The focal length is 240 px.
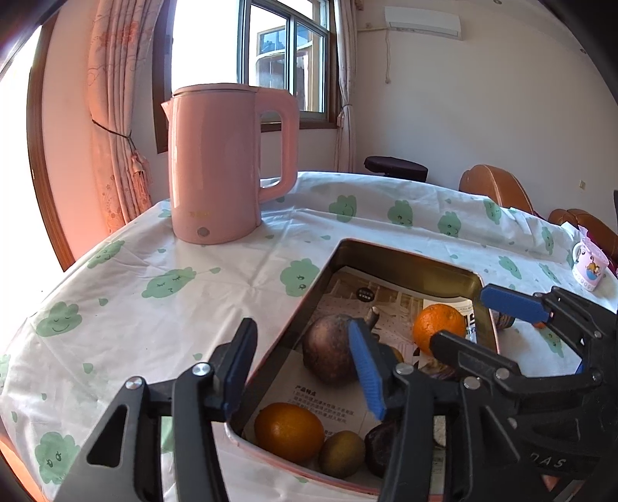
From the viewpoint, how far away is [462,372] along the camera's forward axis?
8.6 centimetres

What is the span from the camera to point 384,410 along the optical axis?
0.198 ft

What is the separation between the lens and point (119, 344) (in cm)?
15.8

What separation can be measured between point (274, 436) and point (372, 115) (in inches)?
103.95

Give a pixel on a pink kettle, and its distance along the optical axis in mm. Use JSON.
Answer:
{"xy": [228, 162], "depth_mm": 267}

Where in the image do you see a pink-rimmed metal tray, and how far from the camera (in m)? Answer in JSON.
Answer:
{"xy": [410, 263], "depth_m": 0.213}

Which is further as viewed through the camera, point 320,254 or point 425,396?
point 320,254

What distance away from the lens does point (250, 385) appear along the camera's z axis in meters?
0.11

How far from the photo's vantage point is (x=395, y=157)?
7.088 ft

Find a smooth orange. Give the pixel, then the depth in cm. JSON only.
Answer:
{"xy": [289, 431], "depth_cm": 9.5}

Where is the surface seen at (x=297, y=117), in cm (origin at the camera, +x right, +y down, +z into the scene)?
(-0.6, -20.1, 28.0)

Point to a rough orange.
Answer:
[439, 325]

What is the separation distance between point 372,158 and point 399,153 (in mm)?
455

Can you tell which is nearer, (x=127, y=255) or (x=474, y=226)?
(x=127, y=255)

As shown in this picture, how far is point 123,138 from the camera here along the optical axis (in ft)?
1.75

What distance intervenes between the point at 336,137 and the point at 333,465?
2.43 m

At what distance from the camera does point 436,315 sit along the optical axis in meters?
0.16

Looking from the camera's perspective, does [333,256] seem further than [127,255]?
No

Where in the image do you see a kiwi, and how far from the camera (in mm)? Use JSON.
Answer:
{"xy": [342, 454], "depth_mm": 90}

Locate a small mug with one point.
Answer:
[589, 267]

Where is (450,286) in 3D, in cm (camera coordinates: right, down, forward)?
(15.0, 2.2, 20.4)

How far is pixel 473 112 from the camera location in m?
1.49

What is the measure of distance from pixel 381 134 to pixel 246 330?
2578 millimetres
